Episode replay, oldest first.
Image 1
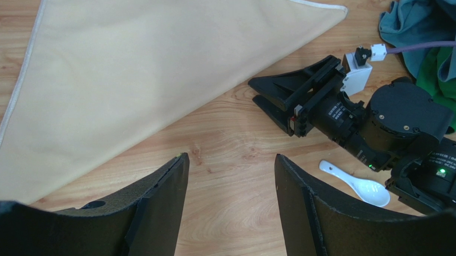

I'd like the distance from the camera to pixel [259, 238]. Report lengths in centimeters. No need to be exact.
Pixel [259, 238] sits about 38 centimeters away.
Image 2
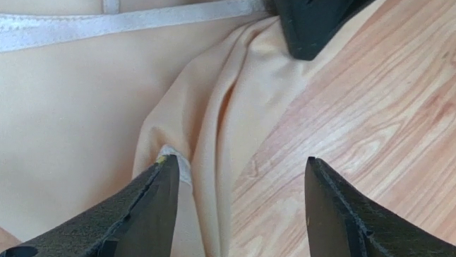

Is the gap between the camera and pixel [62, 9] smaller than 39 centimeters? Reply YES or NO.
YES
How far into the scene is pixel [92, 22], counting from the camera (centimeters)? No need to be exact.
I'd estimate 22 centimeters.
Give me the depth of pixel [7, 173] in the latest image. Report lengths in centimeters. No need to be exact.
Its depth is about 21 centimeters.
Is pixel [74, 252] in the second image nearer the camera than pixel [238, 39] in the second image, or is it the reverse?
Pixel [74, 252] in the second image is closer.
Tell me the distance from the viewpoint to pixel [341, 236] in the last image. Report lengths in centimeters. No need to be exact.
The depth is 9 centimeters.
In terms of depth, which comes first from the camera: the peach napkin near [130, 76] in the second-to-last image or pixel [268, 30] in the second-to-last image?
Closer: the peach napkin near [130, 76] in the second-to-last image
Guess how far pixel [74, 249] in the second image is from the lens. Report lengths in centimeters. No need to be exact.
Close to 8 centimeters.
